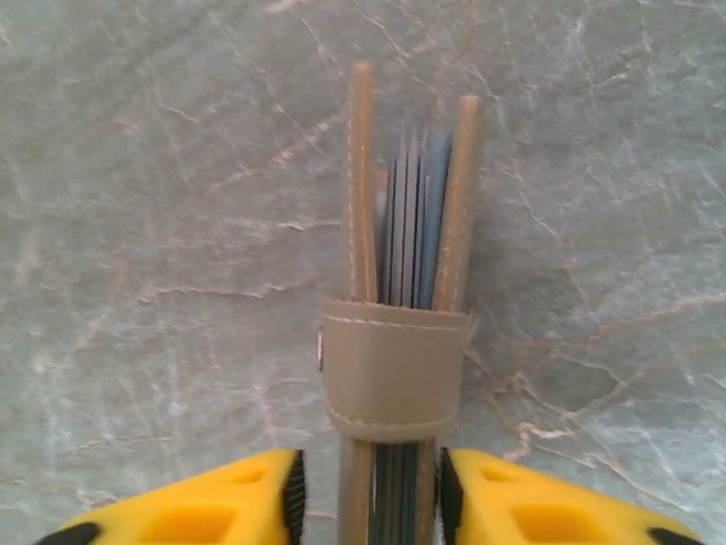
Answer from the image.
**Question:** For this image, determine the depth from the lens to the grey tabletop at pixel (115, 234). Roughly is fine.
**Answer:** About 0.20 meters

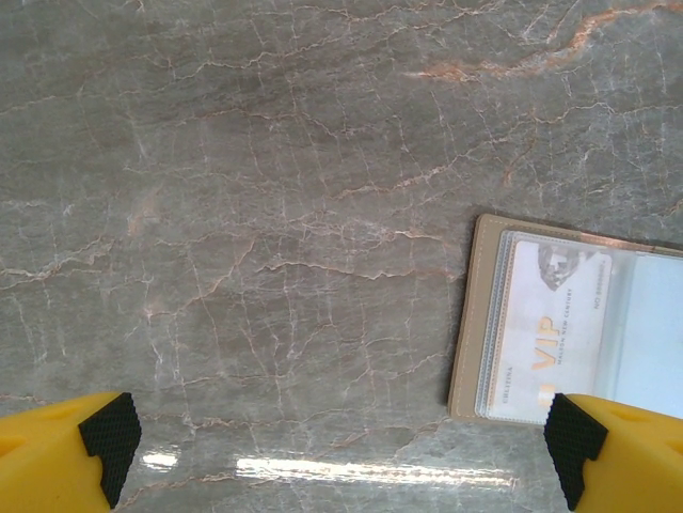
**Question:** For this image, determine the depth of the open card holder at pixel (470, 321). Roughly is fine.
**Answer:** About 0.21 meters

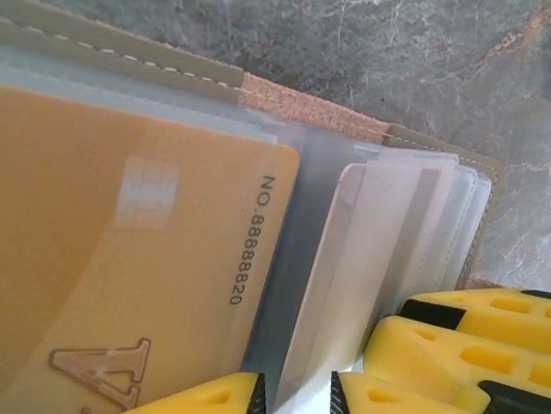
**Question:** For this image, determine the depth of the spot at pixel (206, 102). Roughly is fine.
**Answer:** About 0.08 meters

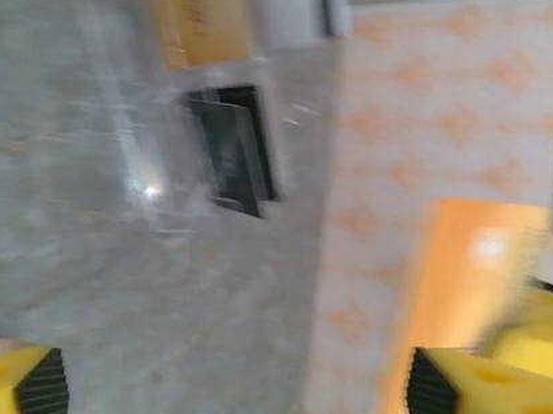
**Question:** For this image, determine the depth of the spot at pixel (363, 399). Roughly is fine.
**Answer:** About 0.73 meters

